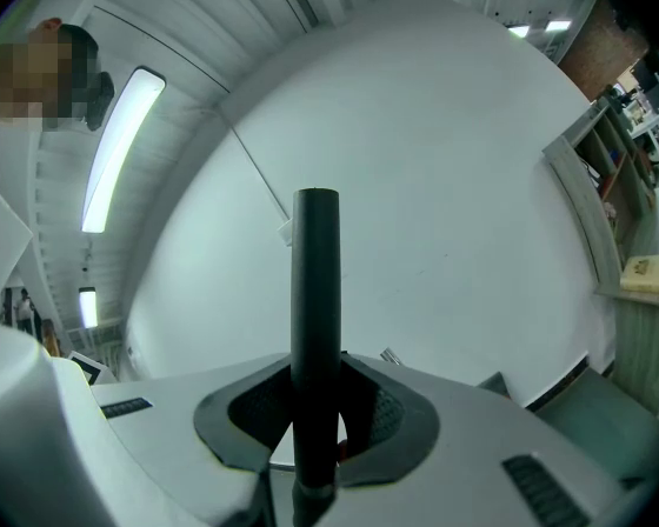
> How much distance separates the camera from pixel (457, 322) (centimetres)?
Around 55.7cm.
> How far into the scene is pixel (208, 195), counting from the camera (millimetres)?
It's 928mm away.
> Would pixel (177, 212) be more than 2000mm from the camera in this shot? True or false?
False
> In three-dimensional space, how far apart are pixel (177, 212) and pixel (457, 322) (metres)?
Roughly 1.802m.
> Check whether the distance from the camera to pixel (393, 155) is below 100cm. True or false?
True
